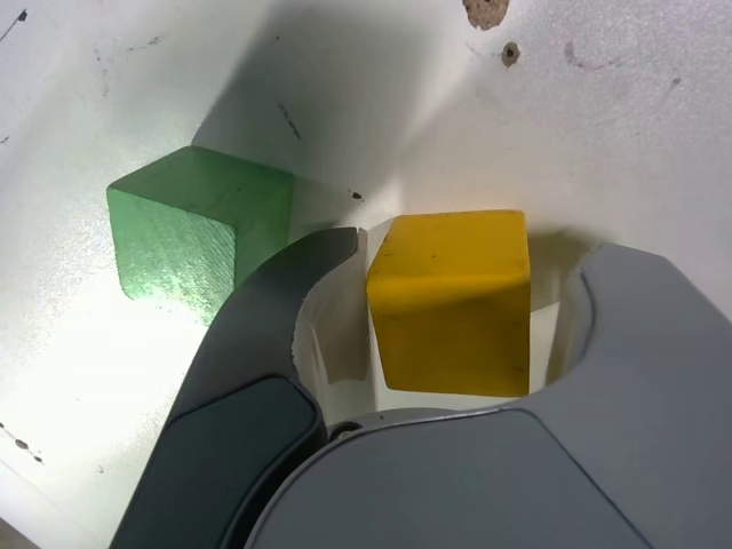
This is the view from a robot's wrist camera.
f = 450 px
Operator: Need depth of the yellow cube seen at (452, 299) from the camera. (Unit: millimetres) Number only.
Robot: 106
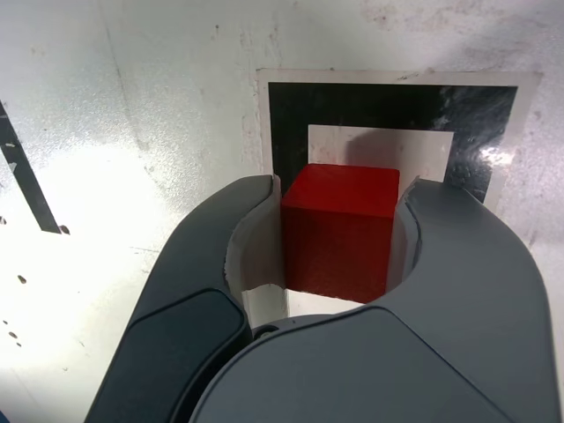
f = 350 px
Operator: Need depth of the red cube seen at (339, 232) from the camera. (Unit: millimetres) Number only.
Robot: 111
